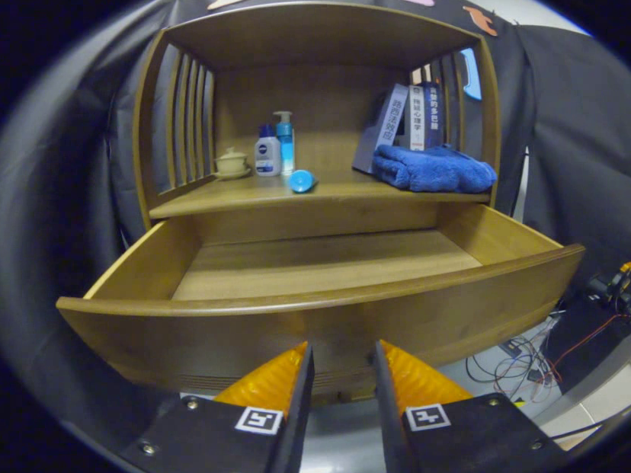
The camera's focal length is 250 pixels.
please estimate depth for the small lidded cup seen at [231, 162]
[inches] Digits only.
21
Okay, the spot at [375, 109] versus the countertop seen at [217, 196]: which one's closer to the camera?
countertop seen at [217, 196]
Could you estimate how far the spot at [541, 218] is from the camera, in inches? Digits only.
31
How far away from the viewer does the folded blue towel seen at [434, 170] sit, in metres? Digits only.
0.31
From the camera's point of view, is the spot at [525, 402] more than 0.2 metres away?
Yes.
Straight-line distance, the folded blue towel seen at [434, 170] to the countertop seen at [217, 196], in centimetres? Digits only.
32
